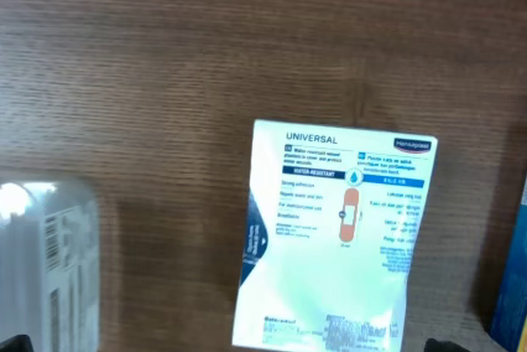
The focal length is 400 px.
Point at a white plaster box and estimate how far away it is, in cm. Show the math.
Position in the image: (335, 241)
Opposite edges: (247, 232), (412, 250)
Apparent size = sqrt((412 - 247)^2 + (250 - 232)^2) = 166 px
Physical size: about 7.4 cm
Distance from the camera = focal length * physical size / apparent size = 400 * 7.4 / 166 = 17.8 cm
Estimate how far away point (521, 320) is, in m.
0.197
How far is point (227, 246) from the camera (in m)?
0.224
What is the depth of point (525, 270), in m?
0.199
